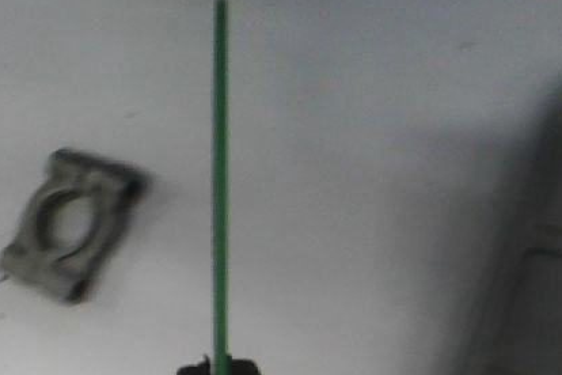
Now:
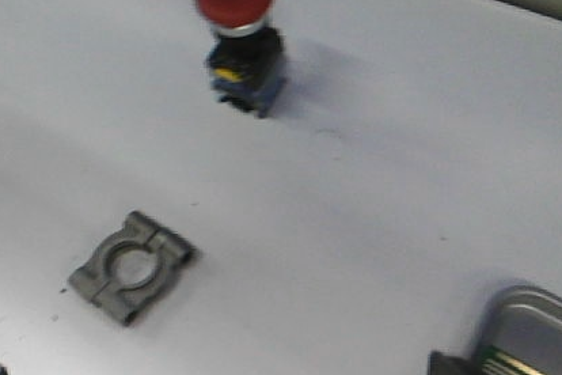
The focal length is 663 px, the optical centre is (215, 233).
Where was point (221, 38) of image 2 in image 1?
out of view
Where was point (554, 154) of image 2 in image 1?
out of view
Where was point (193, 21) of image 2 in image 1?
out of view
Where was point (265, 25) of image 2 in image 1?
out of view
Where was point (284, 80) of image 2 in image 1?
out of view
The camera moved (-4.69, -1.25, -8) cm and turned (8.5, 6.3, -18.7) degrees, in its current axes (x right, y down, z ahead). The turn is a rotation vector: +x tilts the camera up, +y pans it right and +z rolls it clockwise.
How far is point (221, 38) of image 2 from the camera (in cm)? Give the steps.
Same point in image 1: out of view, so can't triangulate
Depth by eye ≈ 32.3 cm
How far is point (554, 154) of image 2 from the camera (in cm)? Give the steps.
Same point in image 1: out of view, so can't triangulate
Depth by eye ≈ 32.7 cm
